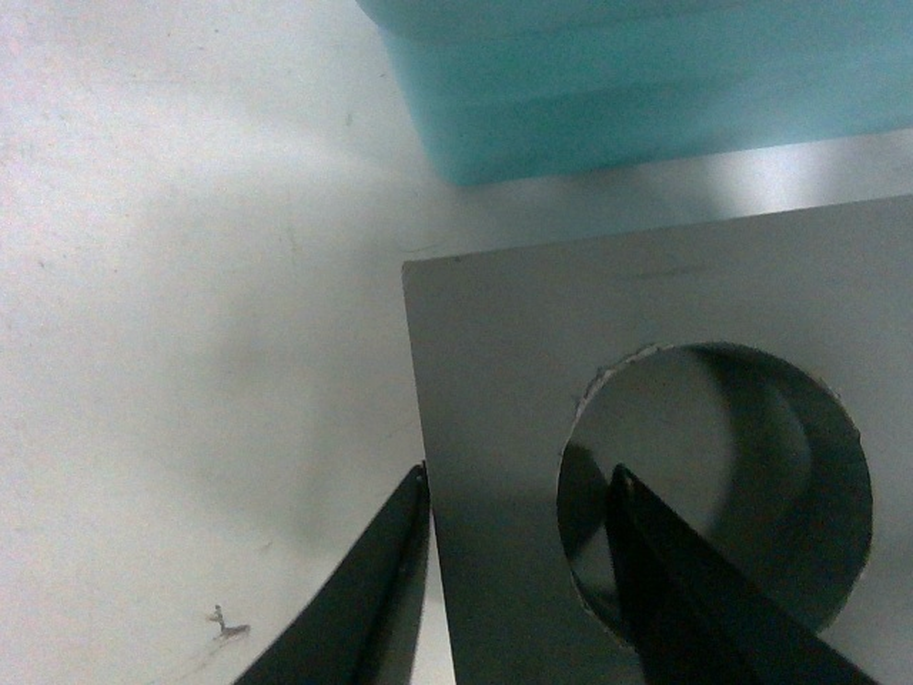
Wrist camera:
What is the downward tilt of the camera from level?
Approx. 85°
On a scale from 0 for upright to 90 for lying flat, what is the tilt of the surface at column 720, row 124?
Approx. 5°
